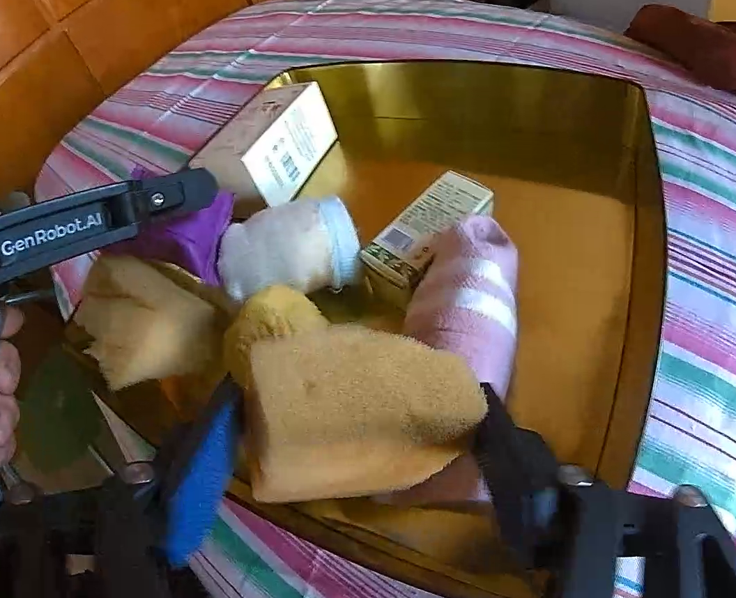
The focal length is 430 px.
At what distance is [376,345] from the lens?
0.11 m

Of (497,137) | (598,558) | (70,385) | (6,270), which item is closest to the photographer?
(598,558)

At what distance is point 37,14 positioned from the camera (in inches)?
17.89

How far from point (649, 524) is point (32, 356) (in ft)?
3.29

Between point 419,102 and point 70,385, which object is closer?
point 419,102

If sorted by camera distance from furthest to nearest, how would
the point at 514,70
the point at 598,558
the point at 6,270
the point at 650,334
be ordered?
the point at 514,70 > the point at 650,334 > the point at 6,270 > the point at 598,558

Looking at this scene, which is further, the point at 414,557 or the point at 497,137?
the point at 497,137

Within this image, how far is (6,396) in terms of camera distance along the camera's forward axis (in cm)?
11.8

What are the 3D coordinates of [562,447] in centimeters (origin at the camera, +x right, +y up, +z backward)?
(8.2, -6.4, -16.1)

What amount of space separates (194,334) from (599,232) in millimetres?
216

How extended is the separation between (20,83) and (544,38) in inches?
32.32

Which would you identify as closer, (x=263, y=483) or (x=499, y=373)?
(x=263, y=483)

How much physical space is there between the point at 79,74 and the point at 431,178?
73.9cm

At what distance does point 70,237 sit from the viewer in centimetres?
10.3

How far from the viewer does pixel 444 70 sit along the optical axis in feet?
0.86

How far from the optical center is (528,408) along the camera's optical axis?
0.572ft

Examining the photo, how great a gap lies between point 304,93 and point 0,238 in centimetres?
23.2

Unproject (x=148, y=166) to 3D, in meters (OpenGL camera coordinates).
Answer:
(-0.221, 0.132, -0.377)

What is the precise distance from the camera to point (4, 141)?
20.76 inches

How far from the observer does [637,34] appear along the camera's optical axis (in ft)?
1.03

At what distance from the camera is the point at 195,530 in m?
0.07

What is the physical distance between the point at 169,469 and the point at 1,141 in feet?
2.71

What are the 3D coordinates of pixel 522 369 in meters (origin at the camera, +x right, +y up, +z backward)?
(0.070, -0.032, -0.185)
